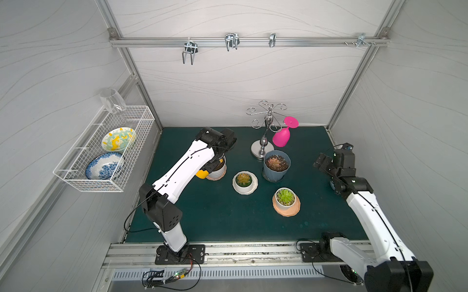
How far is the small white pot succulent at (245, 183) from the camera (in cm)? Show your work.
Edge pixels: (245, 171), (245, 195)
True size: about 12.1 cm
Size in the image = 195 - 171 = 24 px
Focal length: about 180 px
Distance = focal length * true size / size in the image = 180 * 12.1 / 24 = 90.8 cm
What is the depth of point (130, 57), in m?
0.886
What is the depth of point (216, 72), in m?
0.968
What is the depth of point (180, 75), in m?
0.982
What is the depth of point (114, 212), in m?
0.805
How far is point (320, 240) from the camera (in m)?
0.690
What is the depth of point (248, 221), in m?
0.840
